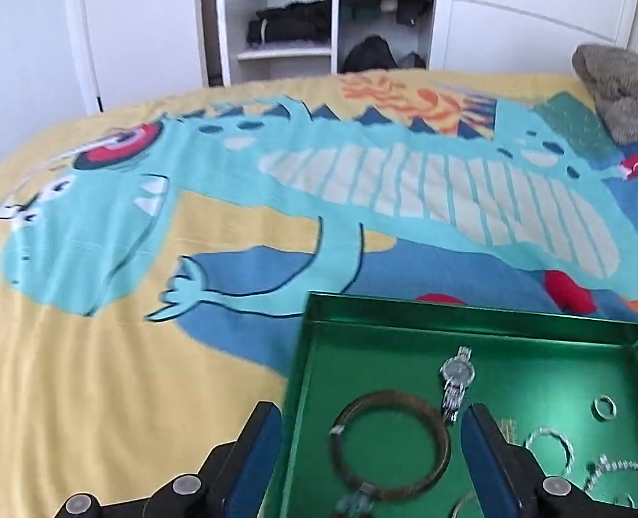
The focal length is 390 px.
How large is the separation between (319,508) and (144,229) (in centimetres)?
34.5

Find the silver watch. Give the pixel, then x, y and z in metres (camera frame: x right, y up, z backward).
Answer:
[455, 375], at (0.094, -0.080, -0.246)

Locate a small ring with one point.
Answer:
(605,406)

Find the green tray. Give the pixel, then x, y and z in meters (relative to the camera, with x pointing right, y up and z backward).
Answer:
(488,326), at (0.128, -0.050, -0.271)

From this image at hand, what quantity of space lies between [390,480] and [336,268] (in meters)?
0.19

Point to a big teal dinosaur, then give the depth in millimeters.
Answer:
(299, 182), 457 millimeters

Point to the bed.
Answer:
[48,382]

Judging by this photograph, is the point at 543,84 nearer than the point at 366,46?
Yes

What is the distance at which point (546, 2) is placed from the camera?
91.4cm

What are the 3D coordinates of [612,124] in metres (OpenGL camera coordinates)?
(0.490, 0.256, -0.498)

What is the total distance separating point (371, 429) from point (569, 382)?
0.16 m

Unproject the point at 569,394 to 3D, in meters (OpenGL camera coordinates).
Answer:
(0.186, -0.098, -0.231)

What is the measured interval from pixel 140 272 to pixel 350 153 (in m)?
0.30

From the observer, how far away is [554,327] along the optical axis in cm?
25.9

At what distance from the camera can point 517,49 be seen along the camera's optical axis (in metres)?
1.05

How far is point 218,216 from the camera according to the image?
0.42 metres

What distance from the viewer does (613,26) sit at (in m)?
0.88

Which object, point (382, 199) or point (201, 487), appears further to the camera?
point (382, 199)

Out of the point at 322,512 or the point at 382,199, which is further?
the point at 382,199

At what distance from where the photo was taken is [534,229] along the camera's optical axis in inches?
14.60

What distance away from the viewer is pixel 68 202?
49.0cm

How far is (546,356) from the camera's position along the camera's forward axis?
0.26 m

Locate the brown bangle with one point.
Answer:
[391,445]
